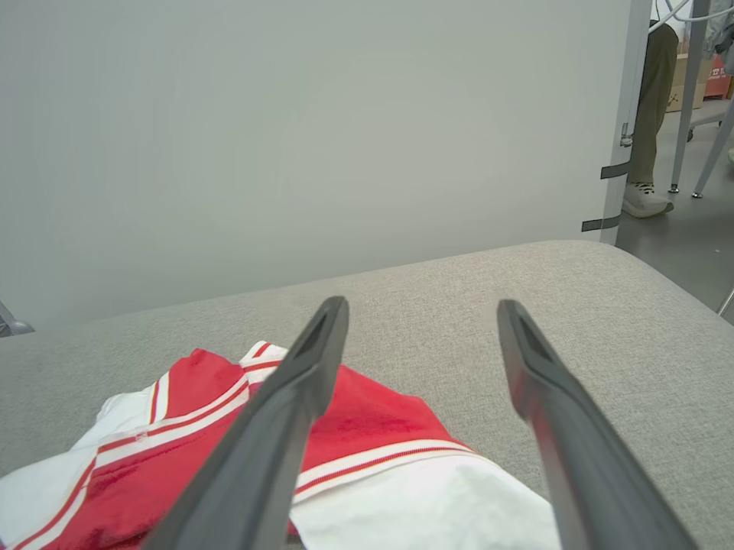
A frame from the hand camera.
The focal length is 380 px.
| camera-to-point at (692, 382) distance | 0.246 m |
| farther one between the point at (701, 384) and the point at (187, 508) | the point at (701, 384) |
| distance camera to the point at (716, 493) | 0.185 m |
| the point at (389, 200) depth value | 0.628 m |
